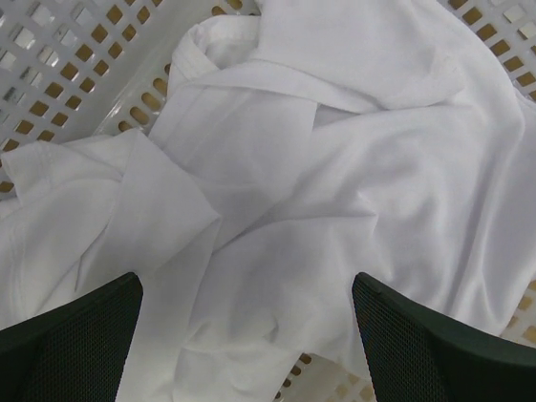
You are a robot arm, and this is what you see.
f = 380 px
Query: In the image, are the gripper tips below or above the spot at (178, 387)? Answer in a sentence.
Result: The gripper tips appear above the spot at (178, 387) in the image.
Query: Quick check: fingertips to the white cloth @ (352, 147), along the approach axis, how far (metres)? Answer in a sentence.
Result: Measured along the approach axis, the fingertips are short of the white cloth @ (352, 147) by 0.067m.
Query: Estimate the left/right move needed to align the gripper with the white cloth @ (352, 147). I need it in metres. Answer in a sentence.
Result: For the fingers to line up with the white cloth @ (352, 147), the hand should shift 0.051m to the right.
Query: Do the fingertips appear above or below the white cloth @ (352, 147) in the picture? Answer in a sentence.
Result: In the picture, the fingertips are below the white cloth @ (352, 147).
